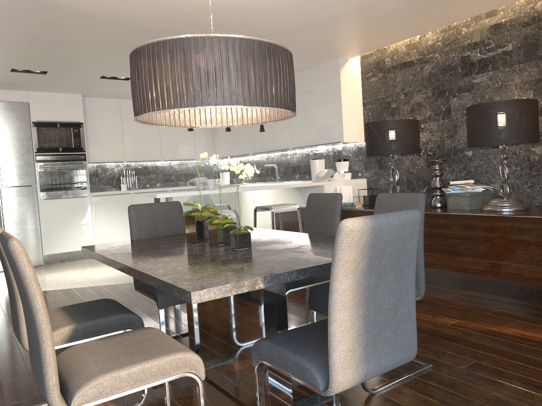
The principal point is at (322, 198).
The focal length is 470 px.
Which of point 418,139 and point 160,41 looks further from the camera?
point 418,139

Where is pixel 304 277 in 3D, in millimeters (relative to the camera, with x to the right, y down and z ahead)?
(-67, 290, 1712)

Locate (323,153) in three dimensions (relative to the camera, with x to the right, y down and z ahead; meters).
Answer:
(0.01, -0.64, 6.60)

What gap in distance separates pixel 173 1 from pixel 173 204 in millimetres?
1603

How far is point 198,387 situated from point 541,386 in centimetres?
164

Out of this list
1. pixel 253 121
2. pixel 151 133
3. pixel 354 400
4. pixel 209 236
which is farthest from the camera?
pixel 151 133

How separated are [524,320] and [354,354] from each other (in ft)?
7.32

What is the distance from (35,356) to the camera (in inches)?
59.4

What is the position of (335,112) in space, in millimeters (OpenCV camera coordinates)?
(165, -1071, 5826)

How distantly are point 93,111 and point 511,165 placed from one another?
623cm

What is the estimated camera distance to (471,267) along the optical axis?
4032mm

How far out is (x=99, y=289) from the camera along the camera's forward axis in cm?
498

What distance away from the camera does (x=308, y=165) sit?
6.89 metres

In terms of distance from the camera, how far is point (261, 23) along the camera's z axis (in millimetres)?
4250

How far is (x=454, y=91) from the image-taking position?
485 centimetres

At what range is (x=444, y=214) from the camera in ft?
13.8

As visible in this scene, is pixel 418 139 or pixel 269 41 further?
pixel 418 139

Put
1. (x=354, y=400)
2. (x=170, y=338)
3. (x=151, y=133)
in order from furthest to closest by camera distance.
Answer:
1. (x=151, y=133)
2. (x=354, y=400)
3. (x=170, y=338)

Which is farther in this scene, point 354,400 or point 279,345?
point 354,400

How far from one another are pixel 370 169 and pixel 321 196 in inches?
108

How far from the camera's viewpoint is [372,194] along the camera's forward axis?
19.4ft

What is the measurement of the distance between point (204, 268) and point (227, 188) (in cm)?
302

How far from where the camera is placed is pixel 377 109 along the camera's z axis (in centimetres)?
573
